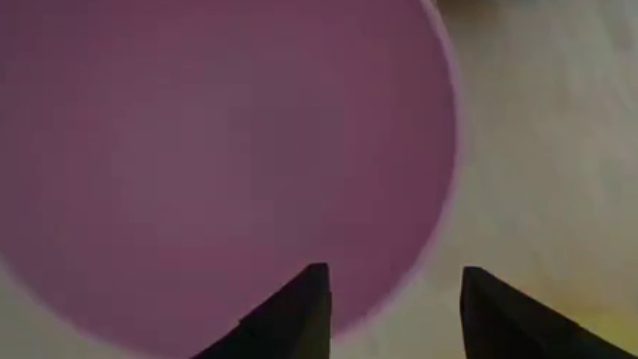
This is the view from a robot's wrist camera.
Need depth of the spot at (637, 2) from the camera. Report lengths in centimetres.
Close to 21.2cm.
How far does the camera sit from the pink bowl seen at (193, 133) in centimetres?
The pink bowl seen at (193, 133) sits about 20.5cm away.
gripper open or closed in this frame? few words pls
Open, fingers apart
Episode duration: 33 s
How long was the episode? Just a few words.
33 s
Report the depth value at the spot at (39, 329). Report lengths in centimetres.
21.3cm or so.
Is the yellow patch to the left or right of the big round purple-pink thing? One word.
Right
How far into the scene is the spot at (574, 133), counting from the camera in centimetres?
Approximately 21.8cm.
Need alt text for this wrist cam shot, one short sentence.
A blurry close-up of a round purple-pink object on a pale surface, with two dark gripper fingers at the bottom edge.
